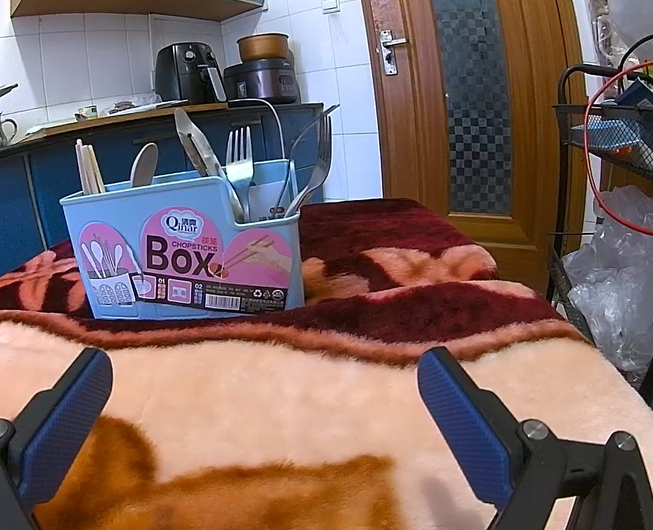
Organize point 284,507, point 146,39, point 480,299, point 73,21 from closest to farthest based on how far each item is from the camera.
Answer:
point 284,507
point 480,299
point 73,21
point 146,39

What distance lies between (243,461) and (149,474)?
0.044m

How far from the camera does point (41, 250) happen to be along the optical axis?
650mm

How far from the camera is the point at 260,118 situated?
1.246 metres

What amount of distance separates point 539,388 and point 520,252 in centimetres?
135.5

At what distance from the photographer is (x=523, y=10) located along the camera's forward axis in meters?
0.984

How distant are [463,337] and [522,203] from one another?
1281 mm

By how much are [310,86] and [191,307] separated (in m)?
1.517

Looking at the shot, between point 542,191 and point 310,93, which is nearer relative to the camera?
point 542,191

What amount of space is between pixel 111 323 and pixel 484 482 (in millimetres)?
283

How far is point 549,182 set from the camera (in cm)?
120.3

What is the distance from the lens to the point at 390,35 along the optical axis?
120.9 cm

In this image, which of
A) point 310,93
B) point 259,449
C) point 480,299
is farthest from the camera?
point 310,93

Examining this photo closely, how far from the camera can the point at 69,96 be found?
3.337 ft

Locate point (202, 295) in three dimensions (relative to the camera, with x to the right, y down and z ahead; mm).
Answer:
(-92, 24, 269)

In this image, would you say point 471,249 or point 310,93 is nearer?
point 471,249

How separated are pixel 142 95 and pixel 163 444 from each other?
1.535 metres

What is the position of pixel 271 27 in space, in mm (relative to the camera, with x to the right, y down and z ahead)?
(-220, -1115, 1492)

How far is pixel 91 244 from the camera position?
0.819 feet

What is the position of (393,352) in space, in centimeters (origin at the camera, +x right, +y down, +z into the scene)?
(4.1, 5.2, 22.0)

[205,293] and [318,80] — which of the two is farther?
[318,80]

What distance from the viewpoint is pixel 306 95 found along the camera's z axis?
1568 mm

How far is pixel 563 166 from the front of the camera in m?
0.494
